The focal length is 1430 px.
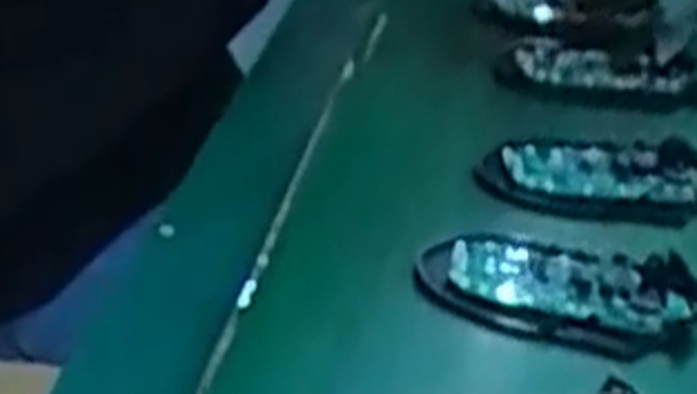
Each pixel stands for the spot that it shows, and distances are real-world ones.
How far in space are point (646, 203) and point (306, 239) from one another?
168mm

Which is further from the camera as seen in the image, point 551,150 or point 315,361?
point 551,150

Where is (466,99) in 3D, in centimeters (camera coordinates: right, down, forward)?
(6.0, -5.0, 75.0)

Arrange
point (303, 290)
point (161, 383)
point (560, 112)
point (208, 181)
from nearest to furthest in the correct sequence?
point (161, 383) < point (303, 290) < point (208, 181) < point (560, 112)

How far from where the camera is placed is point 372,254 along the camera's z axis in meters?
0.62

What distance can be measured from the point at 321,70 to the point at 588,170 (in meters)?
0.15

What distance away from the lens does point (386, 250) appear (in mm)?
629

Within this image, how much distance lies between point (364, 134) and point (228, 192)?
9.6cm

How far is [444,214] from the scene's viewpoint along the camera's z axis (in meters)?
0.67

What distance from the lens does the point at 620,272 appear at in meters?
0.61

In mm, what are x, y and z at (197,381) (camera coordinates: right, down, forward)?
(-56, 68, 525)

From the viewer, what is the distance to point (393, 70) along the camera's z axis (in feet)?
2.54

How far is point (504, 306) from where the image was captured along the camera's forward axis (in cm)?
59.3

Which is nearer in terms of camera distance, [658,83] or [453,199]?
[453,199]

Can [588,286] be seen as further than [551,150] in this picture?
No

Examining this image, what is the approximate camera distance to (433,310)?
59.9cm

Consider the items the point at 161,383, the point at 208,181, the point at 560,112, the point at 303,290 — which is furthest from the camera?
the point at 560,112

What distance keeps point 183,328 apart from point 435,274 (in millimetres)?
122

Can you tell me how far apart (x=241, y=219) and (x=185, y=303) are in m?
0.08

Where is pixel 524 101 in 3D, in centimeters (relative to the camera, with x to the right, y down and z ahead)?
(8.9, -4.8, 74.8)

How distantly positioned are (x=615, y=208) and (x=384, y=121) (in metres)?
0.12

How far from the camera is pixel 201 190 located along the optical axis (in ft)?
2.16

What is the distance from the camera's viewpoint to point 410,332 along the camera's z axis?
581 millimetres
